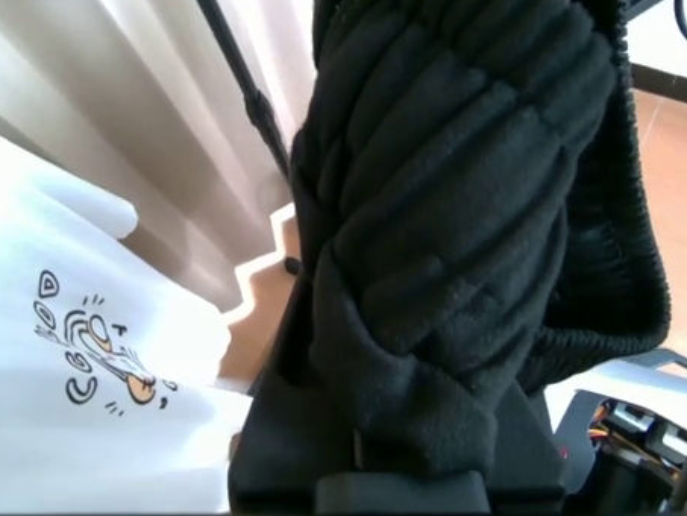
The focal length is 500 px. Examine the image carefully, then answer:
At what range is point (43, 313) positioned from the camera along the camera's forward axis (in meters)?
0.52

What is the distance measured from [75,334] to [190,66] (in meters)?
0.60

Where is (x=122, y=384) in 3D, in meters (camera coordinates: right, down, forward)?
(-0.248, 0.142, 0.542)

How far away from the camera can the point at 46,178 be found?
616 mm

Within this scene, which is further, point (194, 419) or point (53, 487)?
point (194, 419)

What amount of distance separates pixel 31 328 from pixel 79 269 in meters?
0.19

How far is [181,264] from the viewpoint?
104.7cm

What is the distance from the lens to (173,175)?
1003 mm

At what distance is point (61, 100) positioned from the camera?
2.378ft

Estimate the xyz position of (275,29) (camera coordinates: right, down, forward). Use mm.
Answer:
(-148, -494, 1056)

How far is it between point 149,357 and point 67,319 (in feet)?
0.72

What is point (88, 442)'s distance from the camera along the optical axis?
0.47 m

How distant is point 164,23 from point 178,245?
430 mm

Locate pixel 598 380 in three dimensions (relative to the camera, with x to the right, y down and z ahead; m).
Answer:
(0.488, 0.235, 0.948)

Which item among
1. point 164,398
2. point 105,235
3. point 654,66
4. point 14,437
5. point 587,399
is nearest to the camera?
point 14,437

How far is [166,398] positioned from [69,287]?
0.18 m

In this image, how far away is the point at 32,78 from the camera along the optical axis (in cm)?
66.1

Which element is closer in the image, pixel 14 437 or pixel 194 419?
pixel 14 437

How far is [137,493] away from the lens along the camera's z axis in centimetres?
46.5

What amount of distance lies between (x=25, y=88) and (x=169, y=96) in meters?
0.22

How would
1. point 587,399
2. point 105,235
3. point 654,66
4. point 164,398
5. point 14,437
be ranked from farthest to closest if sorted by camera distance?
point 654,66
point 587,399
point 105,235
point 164,398
point 14,437

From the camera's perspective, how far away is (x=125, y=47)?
70.5cm

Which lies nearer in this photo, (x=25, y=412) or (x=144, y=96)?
(x=25, y=412)
